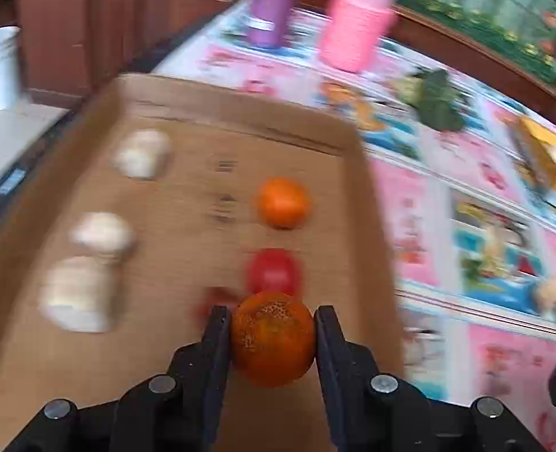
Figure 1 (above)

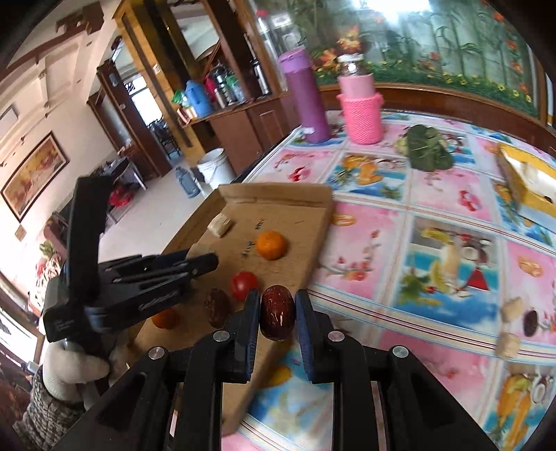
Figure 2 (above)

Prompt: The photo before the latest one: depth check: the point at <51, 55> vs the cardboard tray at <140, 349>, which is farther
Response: The point at <51, 55> sits farther back.

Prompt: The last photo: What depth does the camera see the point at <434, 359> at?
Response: About 122 mm.

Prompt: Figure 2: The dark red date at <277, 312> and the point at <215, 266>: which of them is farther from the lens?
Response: The point at <215, 266>, it's more distant.

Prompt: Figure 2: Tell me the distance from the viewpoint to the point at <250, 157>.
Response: Estimated at 1602 mm.

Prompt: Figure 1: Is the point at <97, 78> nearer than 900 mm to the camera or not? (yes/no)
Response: No

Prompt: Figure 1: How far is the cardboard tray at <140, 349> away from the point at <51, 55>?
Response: 1603 mm or so.

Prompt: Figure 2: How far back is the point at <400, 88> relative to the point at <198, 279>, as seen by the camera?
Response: The gap is 496 mm.

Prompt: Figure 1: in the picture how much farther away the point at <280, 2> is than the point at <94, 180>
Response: Roughly 170 mm.

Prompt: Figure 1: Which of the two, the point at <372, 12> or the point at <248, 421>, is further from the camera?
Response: Looks like the point at <372, 12>.

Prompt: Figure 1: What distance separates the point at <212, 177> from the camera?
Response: It's roughly 247 mm from the lens.

